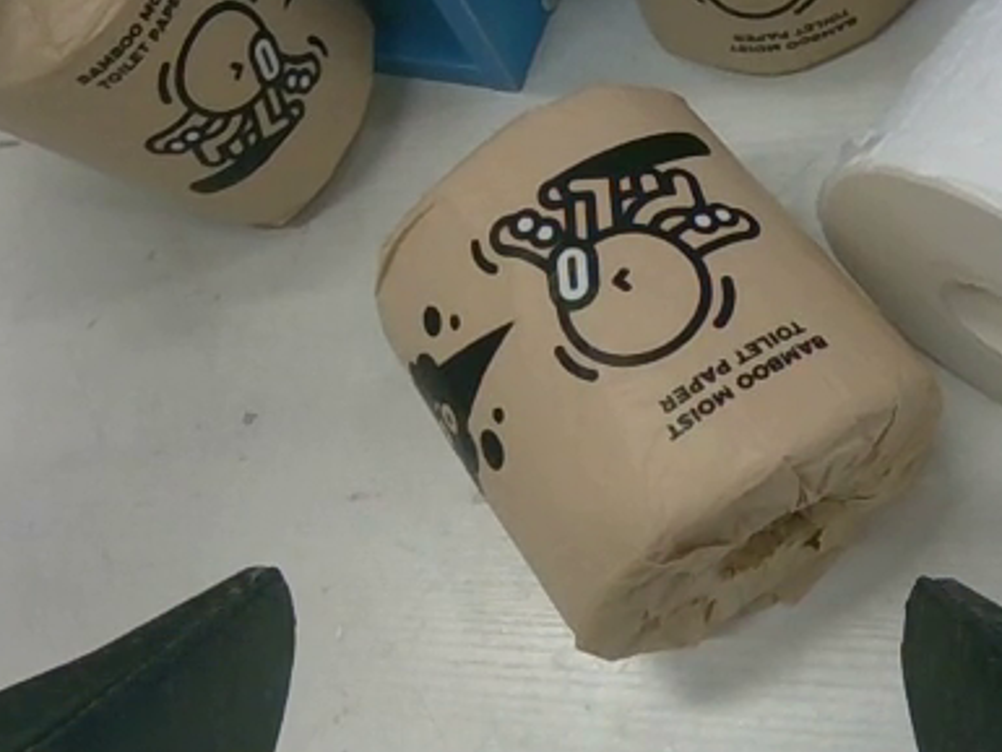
Input: Where should a robot be, left or right of the printed tan roll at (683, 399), to pull it away from the side edge of the picture it's nearest?
Options: left | right
Output: left
Input: If only the right half of the picture were blacked out, would the printed tan roll be mostly blacked out too?
Options: no | yes
Output: yes
